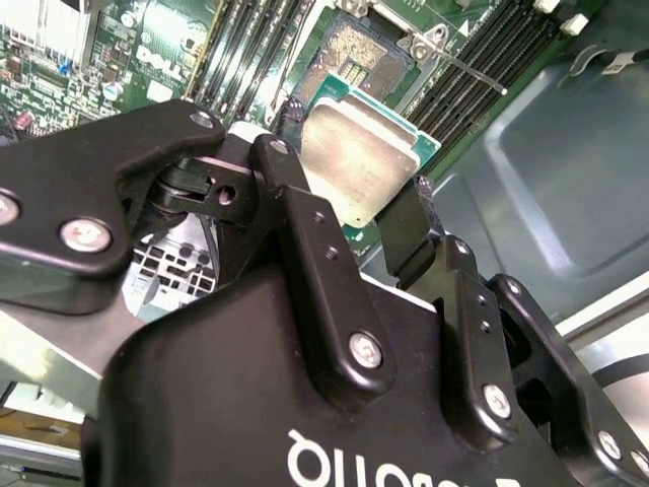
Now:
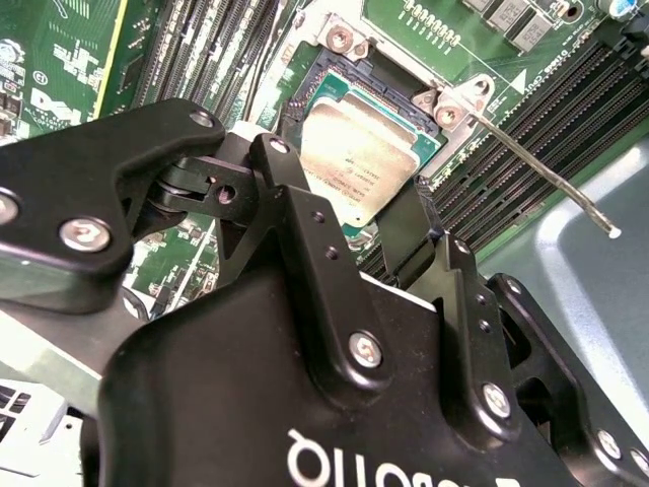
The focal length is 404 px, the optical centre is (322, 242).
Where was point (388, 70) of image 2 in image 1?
[381, 24]
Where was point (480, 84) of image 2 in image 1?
[439, 31]
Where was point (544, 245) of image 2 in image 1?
[489, 143]
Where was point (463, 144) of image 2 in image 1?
[432, 73]
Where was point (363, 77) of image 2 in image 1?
[365, 28]
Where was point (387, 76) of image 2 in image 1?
[380, 28]
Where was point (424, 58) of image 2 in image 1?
[403, 14]
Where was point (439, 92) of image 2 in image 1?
[413, 37]
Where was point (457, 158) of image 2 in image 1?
[428, 85]
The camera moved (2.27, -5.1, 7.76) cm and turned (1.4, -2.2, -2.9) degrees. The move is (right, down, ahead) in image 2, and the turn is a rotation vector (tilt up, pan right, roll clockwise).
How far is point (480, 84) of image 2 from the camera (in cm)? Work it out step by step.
In image 1: (439, 31)
Lens distortion: small
Without the rotation = (439, 31) rotated by (-1.4, 2.2, 2.9) degrees = (465, 47)
Disparity in y = 47 - 84 = -37 px
Pixels from centre = 47 - 242 = -195 px
Depth = (focal length × move down - pixels from centre × move ahead) / disparity = (404 × (-5.1) - (-195) × 7.76) / (-37) = (-2060.4 - (-1513.2)) / (-37) = -547.2 / (-37) = 14.8 cm
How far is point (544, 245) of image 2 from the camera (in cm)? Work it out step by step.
In image 1: (489, 143)
Lens distortion: small
Without the rotation = (489, 143) rotated by (-1.4, 2.2, 2.9) degrees = (511, 161)
Disparity in y = 161 - 245 = -84 px
Pixels from centre = 161 - 242 = -81 px
Depth = (focal length × move down - pixels from centre × move ahead) / disparity = (404 × (-5.1) - (-81) × 7.76) / (-84) = (-2060.4 - (-628.56)) / (-84) = -1431.84 / (-84) = 17.0 cm
